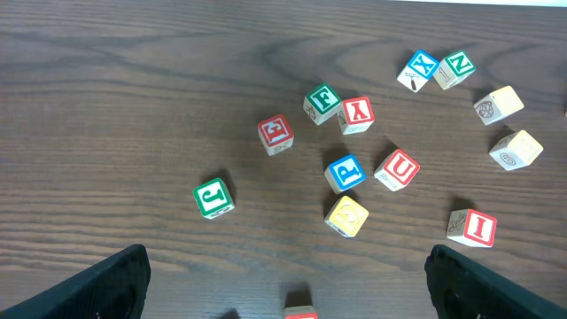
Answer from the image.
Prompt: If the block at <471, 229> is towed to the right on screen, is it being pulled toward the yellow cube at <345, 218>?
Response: no

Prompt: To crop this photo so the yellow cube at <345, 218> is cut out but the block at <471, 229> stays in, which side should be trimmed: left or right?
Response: left

